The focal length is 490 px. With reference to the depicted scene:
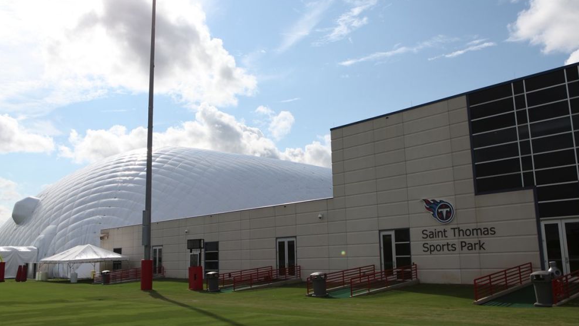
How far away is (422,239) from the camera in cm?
2486

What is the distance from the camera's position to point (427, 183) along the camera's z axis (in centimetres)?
2520

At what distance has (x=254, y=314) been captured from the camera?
1463 centimetres

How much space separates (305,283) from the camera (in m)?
28.3

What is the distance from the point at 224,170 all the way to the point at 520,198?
4466 centimetres

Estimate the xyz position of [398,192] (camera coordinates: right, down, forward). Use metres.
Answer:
(5.79, 1.58, 26.29)

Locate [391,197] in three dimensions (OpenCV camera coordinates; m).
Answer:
(5.47, 1.85, 26.57)

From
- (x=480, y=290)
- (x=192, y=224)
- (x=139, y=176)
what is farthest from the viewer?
(x=139, y=176)

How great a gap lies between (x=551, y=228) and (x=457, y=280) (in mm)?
4814

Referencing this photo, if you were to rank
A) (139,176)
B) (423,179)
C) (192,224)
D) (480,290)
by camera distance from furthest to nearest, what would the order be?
1. (139,176)
2. (192,224)
3. (423,179)
4. (480,290)

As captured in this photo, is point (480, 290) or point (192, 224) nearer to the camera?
point (480, 290)

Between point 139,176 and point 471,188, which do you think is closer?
point 471,188

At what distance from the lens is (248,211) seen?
34.1m

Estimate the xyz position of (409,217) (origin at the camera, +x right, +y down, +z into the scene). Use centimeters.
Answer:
(621, 282, 2562)

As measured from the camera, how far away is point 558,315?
44.2ft

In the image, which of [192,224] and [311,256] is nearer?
[311,256]

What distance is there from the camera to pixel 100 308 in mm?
17099

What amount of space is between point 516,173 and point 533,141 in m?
1.61

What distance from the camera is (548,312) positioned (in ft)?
46.0

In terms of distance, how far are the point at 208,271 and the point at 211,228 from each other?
324 cm

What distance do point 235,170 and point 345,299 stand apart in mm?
44412

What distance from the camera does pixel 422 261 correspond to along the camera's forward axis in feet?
80.9

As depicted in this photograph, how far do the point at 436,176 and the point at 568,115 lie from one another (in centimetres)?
647
